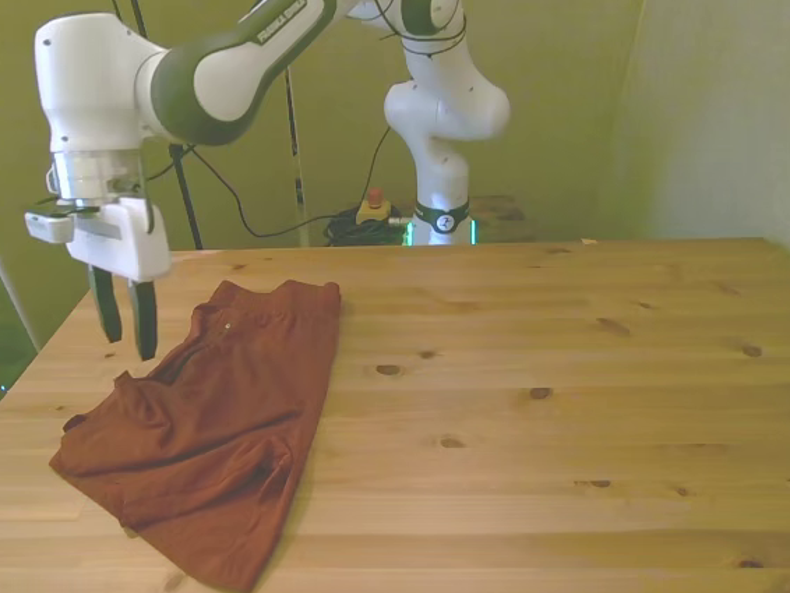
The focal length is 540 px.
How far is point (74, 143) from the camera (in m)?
0.523
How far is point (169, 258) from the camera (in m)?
0.539
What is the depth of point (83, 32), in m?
0.503
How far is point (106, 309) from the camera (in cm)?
64.3
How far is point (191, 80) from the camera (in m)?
0.496
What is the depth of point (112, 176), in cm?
54.0
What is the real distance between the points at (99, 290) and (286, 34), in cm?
35.9
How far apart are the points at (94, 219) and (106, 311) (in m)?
0.123
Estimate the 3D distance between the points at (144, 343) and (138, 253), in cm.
12.3
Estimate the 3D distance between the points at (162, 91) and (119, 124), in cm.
7.1
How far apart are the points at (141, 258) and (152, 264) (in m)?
0.012
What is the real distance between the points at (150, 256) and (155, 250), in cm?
0.8
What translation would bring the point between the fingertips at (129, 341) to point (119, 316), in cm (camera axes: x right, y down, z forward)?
-2.4, -2.8, 2.7
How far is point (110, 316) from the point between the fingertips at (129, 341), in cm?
4.6
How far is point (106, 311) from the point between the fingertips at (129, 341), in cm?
4.9
